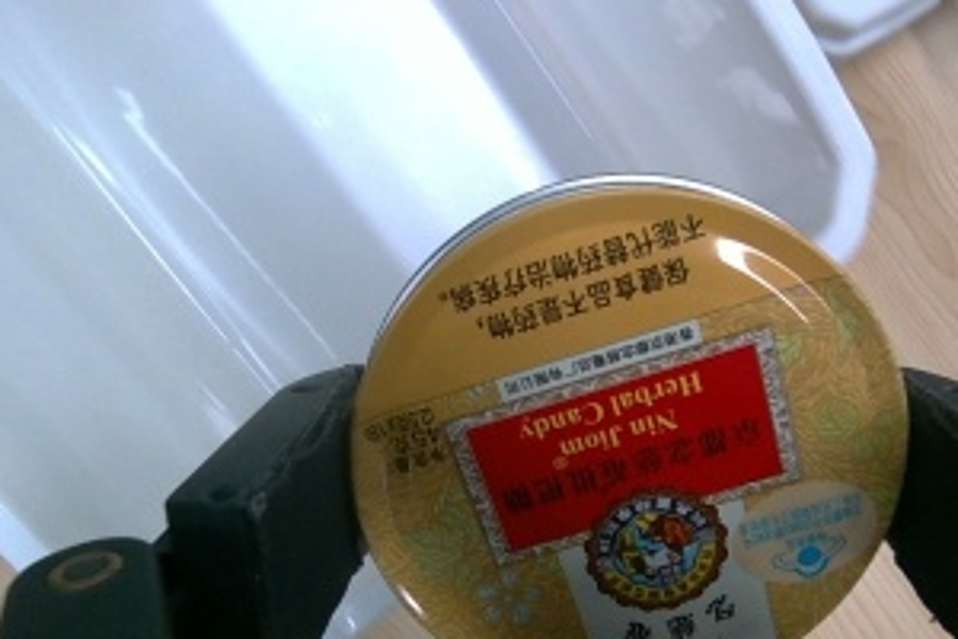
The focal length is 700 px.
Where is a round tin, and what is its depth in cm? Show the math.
Location: (633, 416)
Opposite edges: (356, 437), (905, 437)
Size in pixels = 905 - 356 = 549 px
Physical size ≈ 6.0 cm
Distance = focal length × physical size / size in pixels = 700 × 6.0 / 549 = 7.7 cm
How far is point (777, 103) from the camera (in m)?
0.235
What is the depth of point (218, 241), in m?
0.241
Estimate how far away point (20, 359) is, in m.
0.233
